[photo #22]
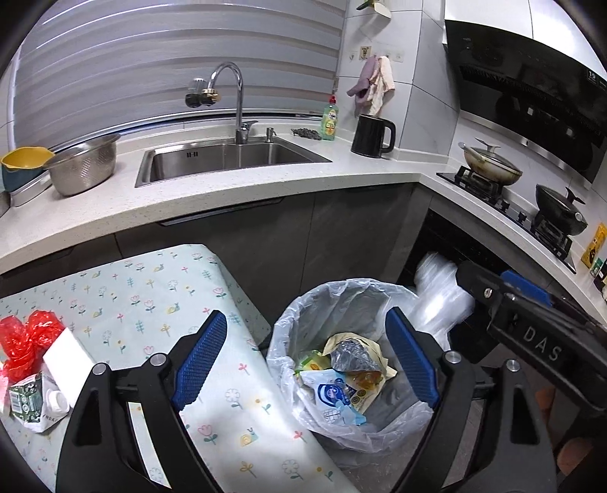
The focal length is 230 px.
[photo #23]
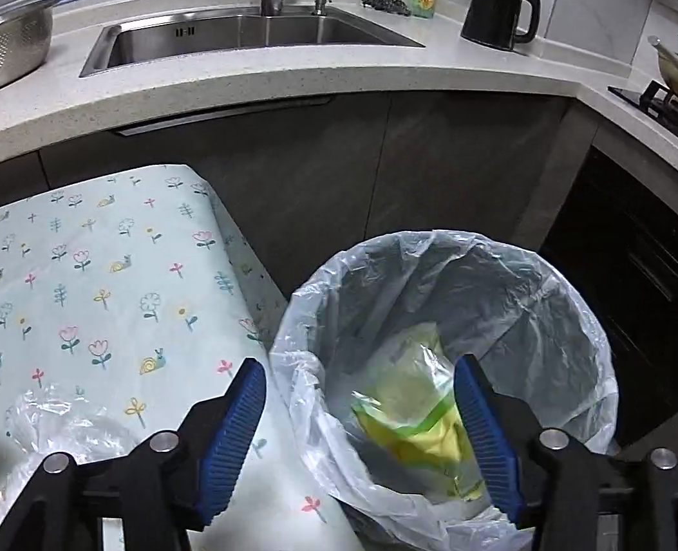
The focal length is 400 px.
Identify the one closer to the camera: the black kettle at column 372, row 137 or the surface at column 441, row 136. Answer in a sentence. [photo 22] The black kettle at column 372, row 137 sits closer.
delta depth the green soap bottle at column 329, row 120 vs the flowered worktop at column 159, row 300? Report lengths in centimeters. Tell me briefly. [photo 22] Roughly 68.7 centimeters.
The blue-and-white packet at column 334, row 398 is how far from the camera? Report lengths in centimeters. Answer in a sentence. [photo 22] The depth is 31.2 centimeters.
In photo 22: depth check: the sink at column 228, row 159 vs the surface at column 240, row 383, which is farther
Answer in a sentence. The sink at column 228, row 159 is the farther one.
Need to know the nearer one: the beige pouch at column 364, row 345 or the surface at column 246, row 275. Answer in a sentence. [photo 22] The beige pouch at column 364, row 345 is closer.
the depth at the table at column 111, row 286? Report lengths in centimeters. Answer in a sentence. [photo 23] The camera is 26.8 centimeters from the table at column 111, row 286.
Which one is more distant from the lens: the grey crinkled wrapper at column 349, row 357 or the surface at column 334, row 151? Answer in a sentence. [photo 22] The surface at column 334, row 151 is farther.
